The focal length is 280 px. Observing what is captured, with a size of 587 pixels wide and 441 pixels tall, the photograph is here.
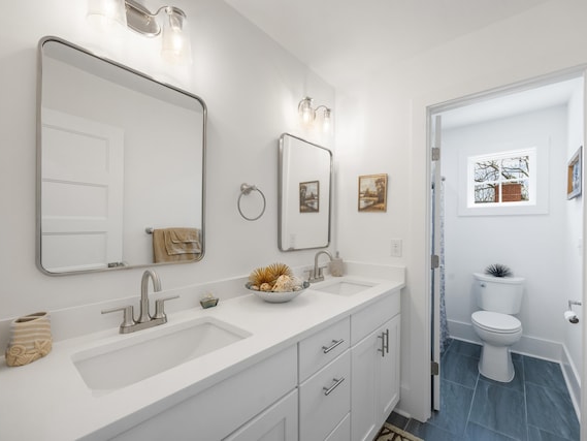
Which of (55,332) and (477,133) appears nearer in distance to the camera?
(55,332)

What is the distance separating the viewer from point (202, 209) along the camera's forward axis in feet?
4.36

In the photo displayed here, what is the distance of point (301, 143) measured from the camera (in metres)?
1.89

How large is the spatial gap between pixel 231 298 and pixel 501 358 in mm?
2248

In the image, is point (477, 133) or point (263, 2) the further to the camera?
point (477, 133)

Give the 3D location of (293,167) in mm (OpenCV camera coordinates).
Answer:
(2, -351, 1836)

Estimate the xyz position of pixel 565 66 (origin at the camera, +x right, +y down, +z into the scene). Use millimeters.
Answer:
(1336, -755, 1332)

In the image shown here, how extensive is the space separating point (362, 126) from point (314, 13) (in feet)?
2.71

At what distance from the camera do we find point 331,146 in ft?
7.27

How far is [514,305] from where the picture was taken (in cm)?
256

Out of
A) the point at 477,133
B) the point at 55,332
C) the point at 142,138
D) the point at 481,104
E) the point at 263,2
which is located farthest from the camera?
the point at 477,133

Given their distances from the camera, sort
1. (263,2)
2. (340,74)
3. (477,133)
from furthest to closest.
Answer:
1. (477,133)
2. (340,74)
3. (263,2)

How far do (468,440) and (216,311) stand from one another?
1.64 meters

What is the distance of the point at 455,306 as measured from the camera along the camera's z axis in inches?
119

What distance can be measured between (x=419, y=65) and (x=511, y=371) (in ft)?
8.25

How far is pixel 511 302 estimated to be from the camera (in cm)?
256

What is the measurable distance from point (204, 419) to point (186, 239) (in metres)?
0.75

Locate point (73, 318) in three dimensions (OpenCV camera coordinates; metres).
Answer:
(-0.75, 0.33, 0.96)

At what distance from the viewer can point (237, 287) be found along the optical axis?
58.1 inches

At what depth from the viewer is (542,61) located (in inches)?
55.1

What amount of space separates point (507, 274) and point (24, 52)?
12.0ft

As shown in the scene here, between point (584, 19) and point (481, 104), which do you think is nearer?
point (584, 19)

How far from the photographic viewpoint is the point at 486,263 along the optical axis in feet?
9.36
